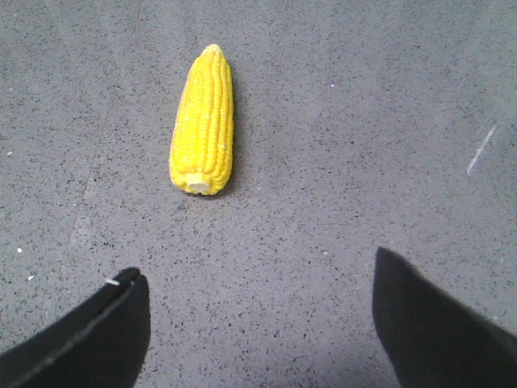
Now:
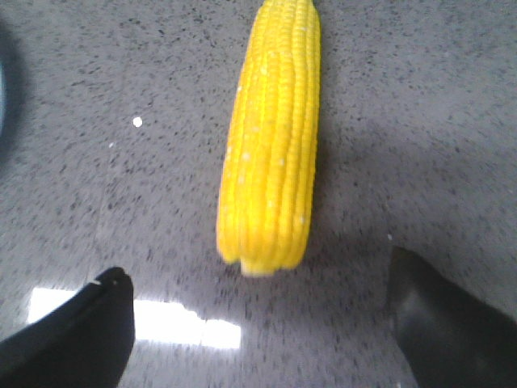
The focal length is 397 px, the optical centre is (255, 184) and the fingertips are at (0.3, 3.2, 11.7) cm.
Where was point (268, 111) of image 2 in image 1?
[198, 96]
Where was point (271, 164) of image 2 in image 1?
[201, 118]
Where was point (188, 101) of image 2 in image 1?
[151, 120]
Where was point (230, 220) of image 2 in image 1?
[177, 149]
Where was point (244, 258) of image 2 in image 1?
[187, 170]
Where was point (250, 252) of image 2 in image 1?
[190, 164]
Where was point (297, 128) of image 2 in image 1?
[217, 104]
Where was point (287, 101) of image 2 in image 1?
[209, 91]
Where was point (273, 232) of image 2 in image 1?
[204, 150]
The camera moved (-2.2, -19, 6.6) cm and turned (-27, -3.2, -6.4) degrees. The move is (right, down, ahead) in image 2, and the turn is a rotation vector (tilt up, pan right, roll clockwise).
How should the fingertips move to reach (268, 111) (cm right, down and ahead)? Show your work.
In image 1: (198, 96)
Lens distortion: small
With the camera's turn undone = (198, 96) rotated by (27, 3.2, 6.4) degrees = (234, -148)
Disparity in y = -148 - 111 = -259 px
Pixels from centre = -148 - 184 = -332 px
Depth = (focal length * move down - pixels from centre * move ahead) / disparity = (397 * (-19) - (-332) * 6.6) / (-259) = (-7543 - (-2191.2)) / (-259) = -5351.8 / (-259) = 20.7 cm
Right of the camera = (x - centre x) * depth / focal length = (268 - 255) * 20.7 / 397 = 0.7 cm
Down from the camera = (y - centre y) * depth / focal length = (111 - 184) * 20.7 / 397 = -3.8 cm
From the fingertips = (right, down, depth) - fingertips = (0.7, -3.8, 20.7) - (0.3, 3.2, 11.7) = (0.4, -7.0, 9.0) cm
Would the fingertips close on that exact spot? no
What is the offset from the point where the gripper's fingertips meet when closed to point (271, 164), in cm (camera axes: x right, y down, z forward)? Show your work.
In image 1: (201, 118)
Lens distortion: small
With the camera's turn undone = (201, 118) rotated by (27, 3.2, 6.4) degrees = (236, -114)
Disparity in y = -114 - 164 = -278 px
Pixels from centre = -114 - 184 = -298 px
Depth = (focal length * move down - pixels from centre * move ahead) / disparity = (397 * (-19) - (-298) * 6.6) / (-278) = (-7543 - (-1966.8)) / (-278) = -5576.2 / (-278) = 20.1 cm
Right of the camera = (x - centre x) * depth / focal length = (271 - 255) * 20.1 / 397 = 0.8 cm
Down from the camera = (y - centre y) * depth / focal length = (164 - 184) * 20.1 / 397 = -1.0 cm
From the fingertips = (right, down, depth) - fingertips = (0.8, -1.0, 20.1) - (0.3, 3.2, 11.7) = (0.5, -4.2, 8.4) cm
Would the fingertips close on that exact spot? no
